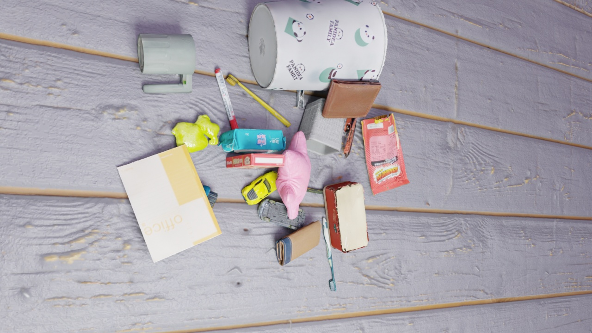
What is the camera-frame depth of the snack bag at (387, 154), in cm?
115.2
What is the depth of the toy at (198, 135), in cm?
92.3
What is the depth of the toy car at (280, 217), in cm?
100.8
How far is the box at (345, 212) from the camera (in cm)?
106.1
